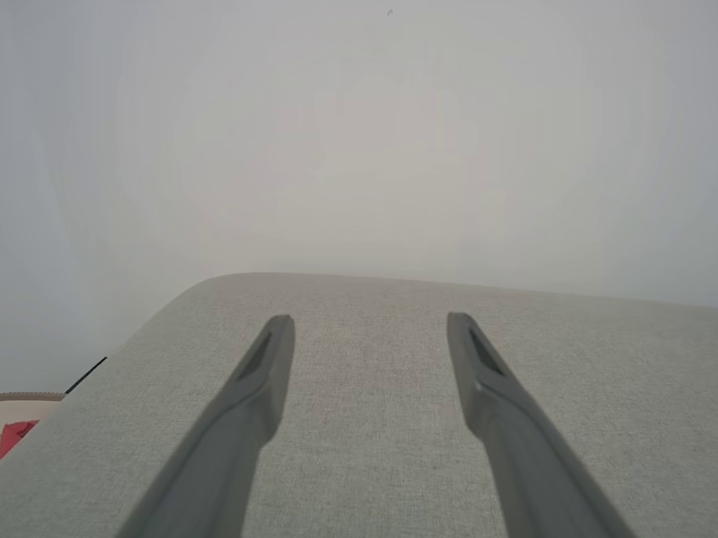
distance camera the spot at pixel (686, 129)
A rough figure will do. about 0.55 m
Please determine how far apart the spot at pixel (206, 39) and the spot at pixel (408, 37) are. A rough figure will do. about 0.29 m
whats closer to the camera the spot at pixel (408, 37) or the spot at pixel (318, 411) the spot at pixel (318, 411)
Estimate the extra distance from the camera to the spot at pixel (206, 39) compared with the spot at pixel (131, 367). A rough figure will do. about 0.20 m
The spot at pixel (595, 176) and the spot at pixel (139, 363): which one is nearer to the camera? the spot at pixel (139, 363)
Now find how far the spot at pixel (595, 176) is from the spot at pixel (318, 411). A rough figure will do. about 0.57 m
